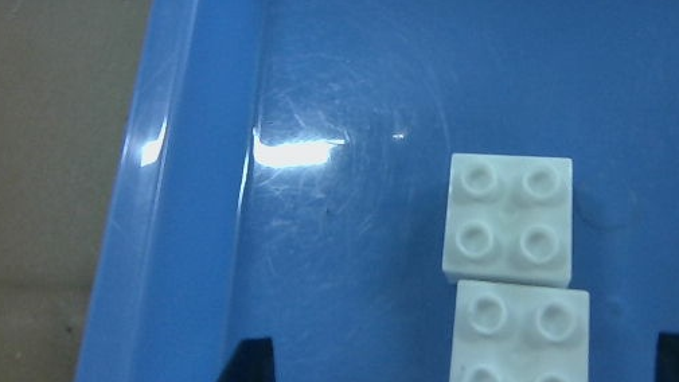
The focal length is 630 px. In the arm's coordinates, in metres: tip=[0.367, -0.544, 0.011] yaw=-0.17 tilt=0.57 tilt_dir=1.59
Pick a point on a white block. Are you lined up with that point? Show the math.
White block: at (522, 336)
Where the gripper would land: (461, 350)
Error right in the picture ≈ 0.016 m
Error up in the picture ≈ 0.002 m
Picture right, in the arm's axes = (cos(yaw), sin(yaw)) = (cos(-0.17), sin(-0.17)) = (0.986, -0.169)
Picture up, in the arm's axes = (-sin(yaw), cos(yaw)) = (0.169, 0.986)
Move = error right * picture right + error up * picture up = 0.016 * (0.986, -0.169) + 0.002 * (0.169, 0.986) = (0.016, -0.001) m
New position = tip + move = (0.367, -0.544) + (0.016, -0.001) = (0.383, -0.545) m
Length of the move = sqrt(0.016^2 + (-0.001)^2) = 0.016 m
Lined up (within 0.02 m)? 0.016 < 0.02, so yes
